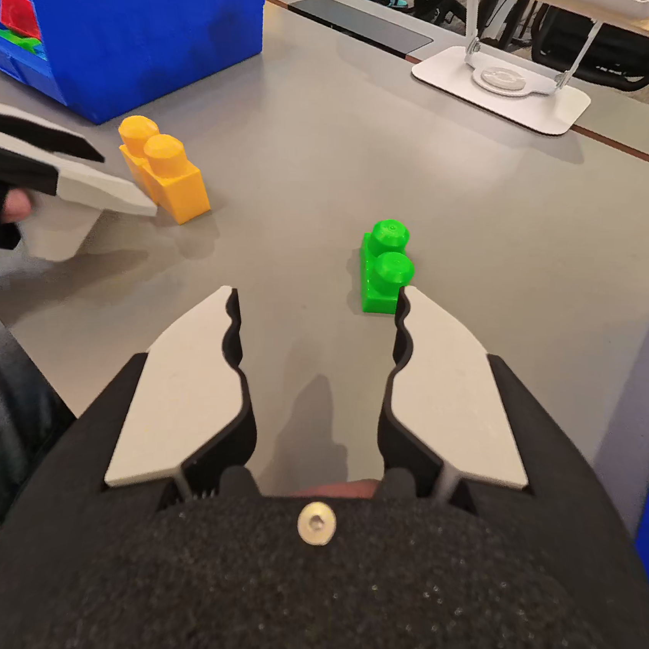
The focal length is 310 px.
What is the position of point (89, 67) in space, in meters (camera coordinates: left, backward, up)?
(0.216, -0.270, 0.237)

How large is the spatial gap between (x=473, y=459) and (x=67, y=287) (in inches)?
10.42

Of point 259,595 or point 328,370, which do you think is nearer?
point 259,595

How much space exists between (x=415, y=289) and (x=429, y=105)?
15.67 inches

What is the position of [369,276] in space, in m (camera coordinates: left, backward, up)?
(-0.032, -0.221, 0.035)

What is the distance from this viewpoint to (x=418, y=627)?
4.2cm

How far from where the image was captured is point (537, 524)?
0.180 ft

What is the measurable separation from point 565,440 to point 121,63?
1.434 ft

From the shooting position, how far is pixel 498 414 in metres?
0.073

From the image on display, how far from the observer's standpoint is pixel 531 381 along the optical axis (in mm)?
213

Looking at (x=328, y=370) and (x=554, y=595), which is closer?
(x=554, y=595)

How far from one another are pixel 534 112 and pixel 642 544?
0.471m

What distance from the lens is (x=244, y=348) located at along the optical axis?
205mm

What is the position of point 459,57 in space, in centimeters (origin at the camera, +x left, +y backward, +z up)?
(-21.1, -46.6, 41.9)

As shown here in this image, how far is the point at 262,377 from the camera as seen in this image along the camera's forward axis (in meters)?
0.197

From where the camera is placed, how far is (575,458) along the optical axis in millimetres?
65

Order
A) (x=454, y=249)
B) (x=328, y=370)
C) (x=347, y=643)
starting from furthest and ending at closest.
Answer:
(x=454, y=249) → (x=328, y=370) → (x=347, y=643)

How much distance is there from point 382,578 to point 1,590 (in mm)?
56

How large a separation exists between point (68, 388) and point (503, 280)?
31.5 cm

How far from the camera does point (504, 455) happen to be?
6.5cm

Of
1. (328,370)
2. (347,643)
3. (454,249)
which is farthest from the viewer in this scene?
(454,249)

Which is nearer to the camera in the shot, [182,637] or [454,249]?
[182,637]

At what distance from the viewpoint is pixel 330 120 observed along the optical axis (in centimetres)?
35.2
